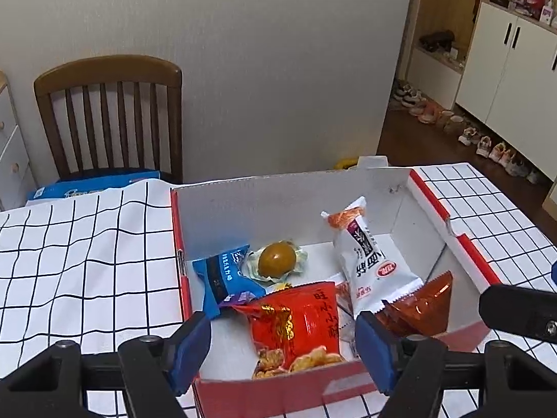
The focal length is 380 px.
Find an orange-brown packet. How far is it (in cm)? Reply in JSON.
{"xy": [425, 307], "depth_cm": 31.9}
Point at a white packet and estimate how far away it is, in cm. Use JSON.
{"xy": [369, 266], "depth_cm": 35.4}
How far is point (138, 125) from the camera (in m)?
1.025
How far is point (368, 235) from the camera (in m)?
0.361
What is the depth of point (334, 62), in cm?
116.1
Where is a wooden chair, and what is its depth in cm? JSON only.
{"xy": [109, 118], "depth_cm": 101.8}
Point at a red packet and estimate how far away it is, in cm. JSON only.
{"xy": [298, 322], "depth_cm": 31.8}
